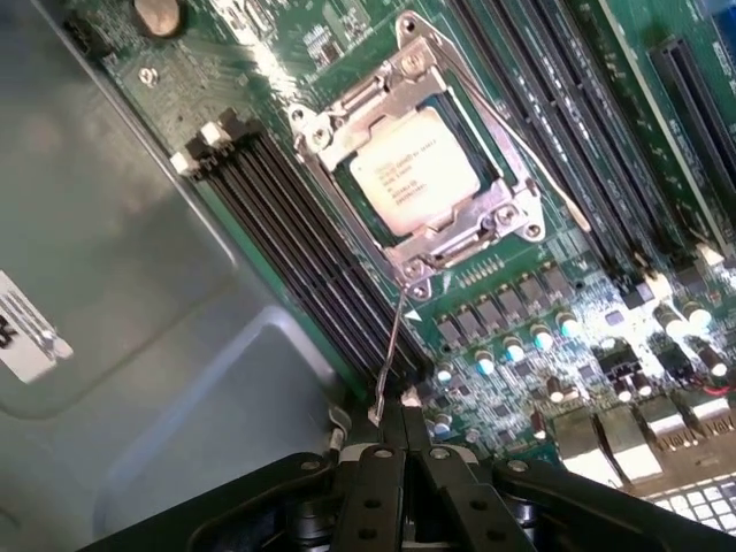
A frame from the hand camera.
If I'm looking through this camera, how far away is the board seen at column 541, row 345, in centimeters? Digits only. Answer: 20
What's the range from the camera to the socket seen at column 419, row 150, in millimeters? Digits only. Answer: 180
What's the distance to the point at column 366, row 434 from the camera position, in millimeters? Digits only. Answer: 230
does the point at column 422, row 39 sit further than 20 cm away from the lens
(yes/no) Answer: no
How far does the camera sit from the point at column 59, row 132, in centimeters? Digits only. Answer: 17
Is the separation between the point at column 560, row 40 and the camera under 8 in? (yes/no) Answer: yes
